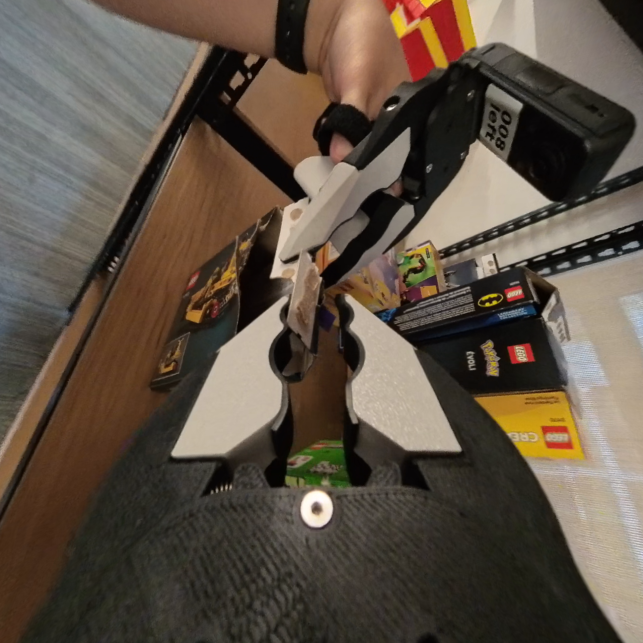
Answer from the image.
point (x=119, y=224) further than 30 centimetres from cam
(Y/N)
Y.
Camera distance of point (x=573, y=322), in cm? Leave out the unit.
49.6
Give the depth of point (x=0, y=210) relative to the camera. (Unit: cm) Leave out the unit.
103.3
